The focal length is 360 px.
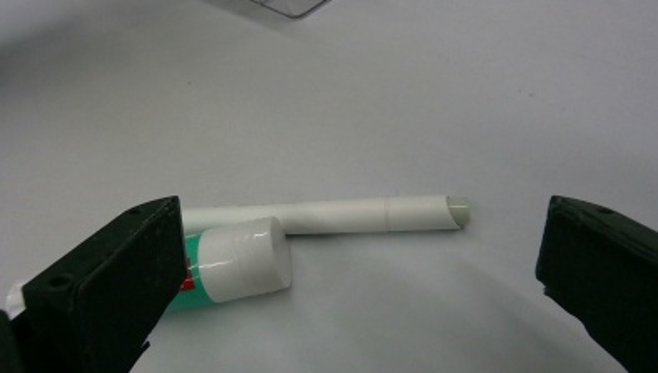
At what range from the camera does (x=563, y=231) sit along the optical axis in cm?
7.9

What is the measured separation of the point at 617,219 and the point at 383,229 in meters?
0.076

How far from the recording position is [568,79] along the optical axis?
0.169 meters

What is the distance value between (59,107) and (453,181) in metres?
0.254

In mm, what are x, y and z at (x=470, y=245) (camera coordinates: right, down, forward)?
(51, 21, 130)

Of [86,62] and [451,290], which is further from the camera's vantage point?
[86,62]

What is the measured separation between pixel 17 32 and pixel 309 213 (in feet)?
1.234

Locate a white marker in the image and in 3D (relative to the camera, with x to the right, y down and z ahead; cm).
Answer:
(333, 214), at (0.2, 1.1, 14.1)

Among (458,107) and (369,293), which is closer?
(369,293)

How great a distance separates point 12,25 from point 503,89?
1.450 feet

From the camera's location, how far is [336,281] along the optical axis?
0.132m

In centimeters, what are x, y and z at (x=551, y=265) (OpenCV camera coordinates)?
(5.2, 1.8, 8.4)

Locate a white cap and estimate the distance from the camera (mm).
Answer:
[224, 265], 118 mm

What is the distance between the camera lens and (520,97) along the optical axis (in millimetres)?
167

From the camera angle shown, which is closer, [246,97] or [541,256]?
[541,256]

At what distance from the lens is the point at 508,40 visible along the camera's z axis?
0.193 m

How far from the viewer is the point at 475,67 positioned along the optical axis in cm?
18.5

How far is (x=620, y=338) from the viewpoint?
6.9 centimetres

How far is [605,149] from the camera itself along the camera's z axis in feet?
0.469
